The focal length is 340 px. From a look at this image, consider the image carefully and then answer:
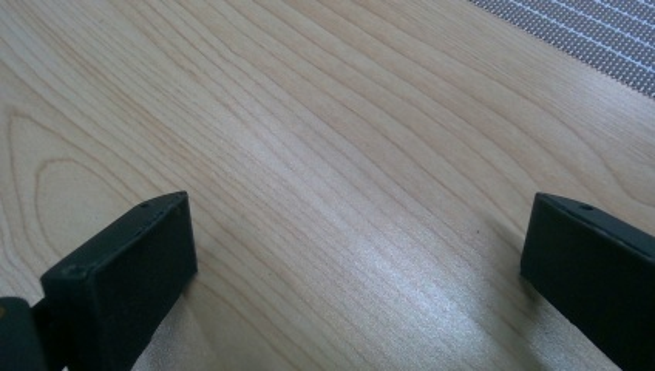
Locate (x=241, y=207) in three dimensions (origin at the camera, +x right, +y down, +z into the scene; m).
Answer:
(-0.026, 0.007, 0.103)

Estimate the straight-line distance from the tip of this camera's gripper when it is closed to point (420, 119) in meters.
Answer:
0.039

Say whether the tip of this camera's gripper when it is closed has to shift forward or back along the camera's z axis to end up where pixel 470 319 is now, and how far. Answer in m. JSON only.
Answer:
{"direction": "back", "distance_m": 0.023}

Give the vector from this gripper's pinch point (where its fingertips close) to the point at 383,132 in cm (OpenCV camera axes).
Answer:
(1.1, -2.5, 0.4)

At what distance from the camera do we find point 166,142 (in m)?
0.114

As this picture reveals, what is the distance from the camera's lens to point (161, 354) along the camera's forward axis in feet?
0.278

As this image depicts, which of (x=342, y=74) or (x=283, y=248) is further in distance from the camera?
(x=342, y=74)

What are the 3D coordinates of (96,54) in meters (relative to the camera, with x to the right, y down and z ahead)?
(-0.092, -0.052, 0.133)

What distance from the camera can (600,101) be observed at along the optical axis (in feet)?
0.400

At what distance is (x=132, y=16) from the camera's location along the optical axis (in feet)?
0.470

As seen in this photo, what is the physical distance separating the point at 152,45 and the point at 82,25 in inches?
1.36

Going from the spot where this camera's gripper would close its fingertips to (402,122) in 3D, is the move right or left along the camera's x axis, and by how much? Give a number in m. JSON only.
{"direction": "right", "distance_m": 0.018}

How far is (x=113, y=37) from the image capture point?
0.137 m

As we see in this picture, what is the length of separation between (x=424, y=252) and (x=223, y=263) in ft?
0.189

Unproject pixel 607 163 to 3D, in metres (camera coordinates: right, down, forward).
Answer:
(0.093, -0.007, 0.110)

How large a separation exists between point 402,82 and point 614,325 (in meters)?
0.094

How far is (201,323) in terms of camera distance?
0.289 ft

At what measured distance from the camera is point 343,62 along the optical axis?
0.428ft

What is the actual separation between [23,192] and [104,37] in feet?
0.232

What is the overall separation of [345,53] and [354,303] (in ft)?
0.309

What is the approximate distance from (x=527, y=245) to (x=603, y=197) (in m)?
0.046

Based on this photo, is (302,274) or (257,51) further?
(257,51)

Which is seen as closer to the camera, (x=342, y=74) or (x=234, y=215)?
(x=234, y=215)

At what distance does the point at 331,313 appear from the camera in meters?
0.090

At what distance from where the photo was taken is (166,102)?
0.399 ft
